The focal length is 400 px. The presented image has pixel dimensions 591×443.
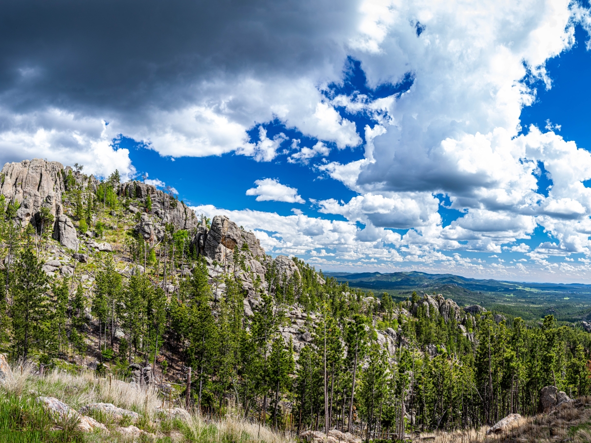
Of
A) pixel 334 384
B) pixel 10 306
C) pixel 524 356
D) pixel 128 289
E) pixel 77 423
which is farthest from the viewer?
pixel 128 289

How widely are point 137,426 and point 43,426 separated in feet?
8.48

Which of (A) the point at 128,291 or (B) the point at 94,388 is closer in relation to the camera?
(B) the point at 94,388

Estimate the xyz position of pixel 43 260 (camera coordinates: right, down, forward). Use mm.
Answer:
(-46176, 7633, 88143)

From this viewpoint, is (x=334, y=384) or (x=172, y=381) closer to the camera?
(x=334, y=384)

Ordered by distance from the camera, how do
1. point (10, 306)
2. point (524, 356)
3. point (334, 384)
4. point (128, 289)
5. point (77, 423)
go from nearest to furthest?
1. point (77, 423)
2. point (334, 384)
3. point (524, 356)
4. point (10, 306)
5. point (128, 289)

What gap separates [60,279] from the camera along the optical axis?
88.2 metres

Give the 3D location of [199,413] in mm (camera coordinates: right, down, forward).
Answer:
(-2616, 5817, 12844)

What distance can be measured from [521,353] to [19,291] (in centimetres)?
6919

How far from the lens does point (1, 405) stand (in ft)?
28.0

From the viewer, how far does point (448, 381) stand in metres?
52.9

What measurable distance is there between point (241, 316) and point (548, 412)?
58.5 m

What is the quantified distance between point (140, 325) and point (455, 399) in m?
48.1

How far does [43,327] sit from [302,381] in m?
32.0

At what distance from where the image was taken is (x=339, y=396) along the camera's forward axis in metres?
52.4

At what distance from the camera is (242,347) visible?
50.2 m

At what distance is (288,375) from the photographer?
177 feet

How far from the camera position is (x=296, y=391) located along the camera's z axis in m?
50.0

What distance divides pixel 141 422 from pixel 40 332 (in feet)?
171

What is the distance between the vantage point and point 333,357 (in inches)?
1821

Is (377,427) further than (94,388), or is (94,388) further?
(377,427)

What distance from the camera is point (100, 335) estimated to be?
7767 centimetres

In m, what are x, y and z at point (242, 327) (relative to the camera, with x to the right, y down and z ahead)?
(-7.69, 18.53, 72.70)
